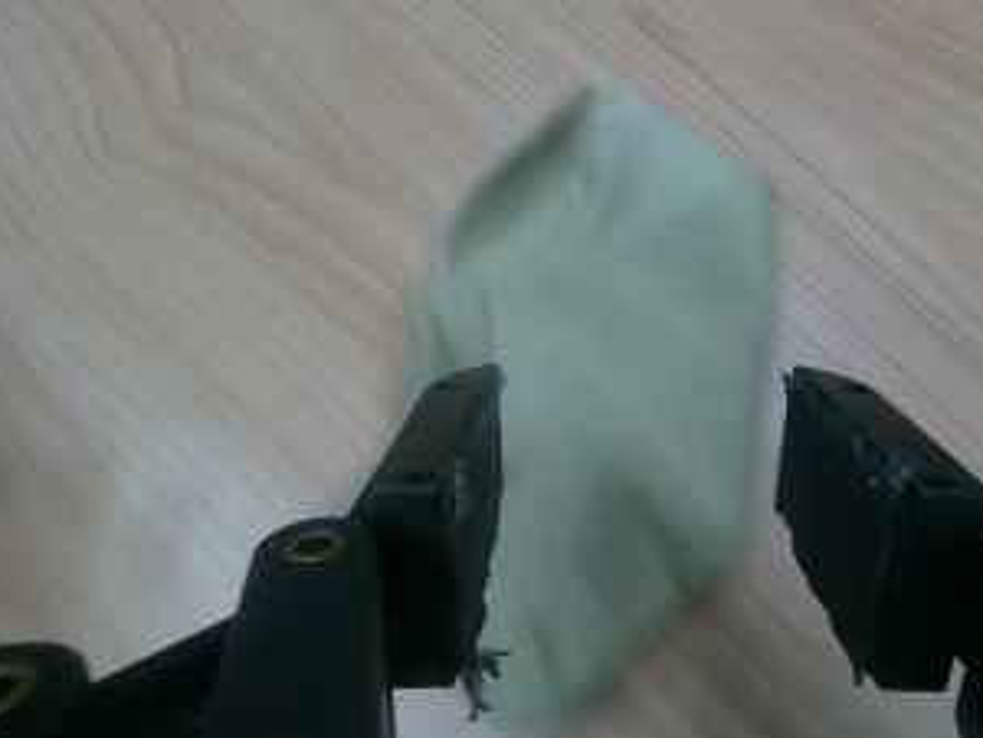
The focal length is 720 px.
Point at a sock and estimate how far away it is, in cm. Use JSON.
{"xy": [617, 395], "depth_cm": 16.3}
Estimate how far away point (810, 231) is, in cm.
17.4
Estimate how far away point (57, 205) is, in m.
0.19
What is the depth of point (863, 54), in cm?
19.3
